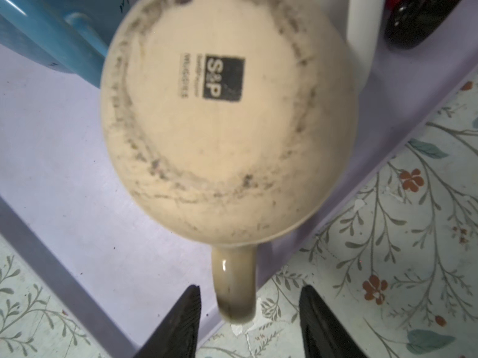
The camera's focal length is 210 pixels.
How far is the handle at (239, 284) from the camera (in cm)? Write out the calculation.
Real span: about 1.6 cm
Edges: (214, 284), (255, 284)
Apparent span = 255 - 214 = 41 px
Distance from the camera = focal length * real span / apparent span = 210 * 1.6 / 41 = 8.2 cm
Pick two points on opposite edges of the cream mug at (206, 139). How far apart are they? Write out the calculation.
Real span: about 7.5 cm
Edges: (102, 116), (343, 169)
Apparent span = sqrt((343 - 102)^2 + (169 - 116)^2) = 247 px
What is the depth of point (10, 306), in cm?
15.6
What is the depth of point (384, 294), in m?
0.145
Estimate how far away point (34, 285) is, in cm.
15.4
